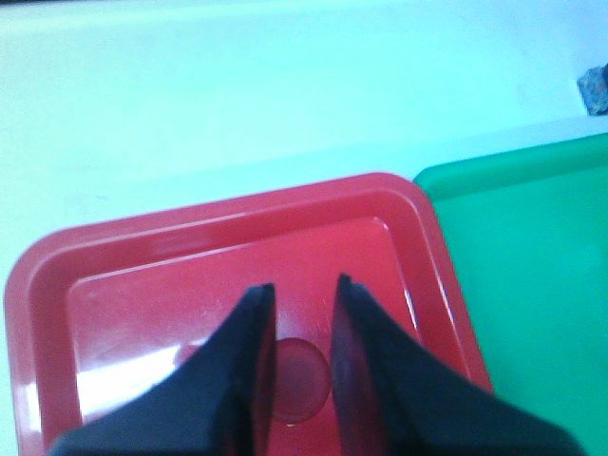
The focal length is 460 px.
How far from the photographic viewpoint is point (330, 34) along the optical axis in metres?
0.37

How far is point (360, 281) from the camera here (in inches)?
12.59

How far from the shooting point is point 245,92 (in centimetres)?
34.8

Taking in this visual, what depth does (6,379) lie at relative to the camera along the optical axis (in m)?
0.27

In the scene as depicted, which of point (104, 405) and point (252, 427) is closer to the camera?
point (252, 427)

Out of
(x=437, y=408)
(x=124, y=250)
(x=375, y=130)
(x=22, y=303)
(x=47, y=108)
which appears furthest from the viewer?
(x=375, y=130)

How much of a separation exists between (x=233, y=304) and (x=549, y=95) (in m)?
0.31

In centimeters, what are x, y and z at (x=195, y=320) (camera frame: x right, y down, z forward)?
(-6.9, 7.2, 29.4)

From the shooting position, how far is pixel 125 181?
1.030 feet

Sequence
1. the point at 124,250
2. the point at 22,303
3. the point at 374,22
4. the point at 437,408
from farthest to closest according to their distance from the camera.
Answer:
the point at 374,22, the point at 124,250, the point at 22,303, the point at 437,408

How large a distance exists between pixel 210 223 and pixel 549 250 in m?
0.25

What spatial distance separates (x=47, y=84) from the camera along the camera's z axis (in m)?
0.32

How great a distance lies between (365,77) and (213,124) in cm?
12.6

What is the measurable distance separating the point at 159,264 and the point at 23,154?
0.12 metres

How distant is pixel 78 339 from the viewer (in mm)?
280

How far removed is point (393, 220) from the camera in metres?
0.33

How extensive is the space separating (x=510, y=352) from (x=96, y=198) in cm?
29.9

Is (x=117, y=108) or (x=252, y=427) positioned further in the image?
(x=117, y=108)

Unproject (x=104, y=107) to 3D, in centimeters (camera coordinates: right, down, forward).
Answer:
(-13.8, -6.9, 32.5)

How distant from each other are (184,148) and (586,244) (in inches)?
12.26

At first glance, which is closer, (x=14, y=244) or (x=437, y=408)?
(x=437, y=408)

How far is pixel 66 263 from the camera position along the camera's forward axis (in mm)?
273

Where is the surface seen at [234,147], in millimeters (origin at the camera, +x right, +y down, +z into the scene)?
(-51, -43, 335)
